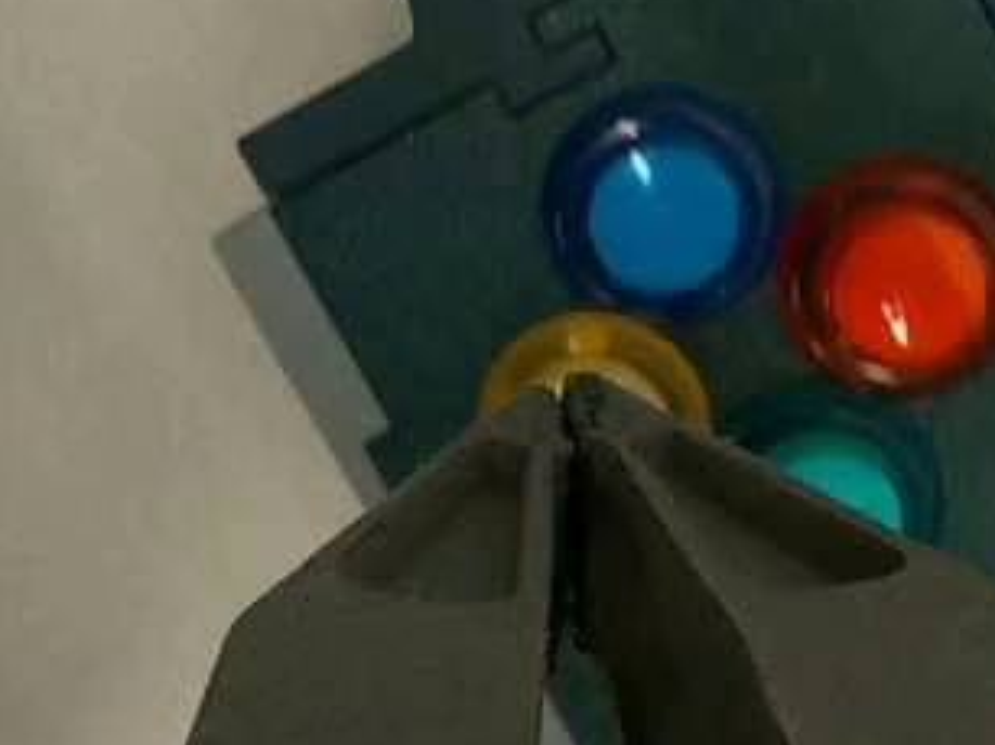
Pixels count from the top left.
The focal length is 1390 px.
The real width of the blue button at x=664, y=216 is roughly 32 millimetres.
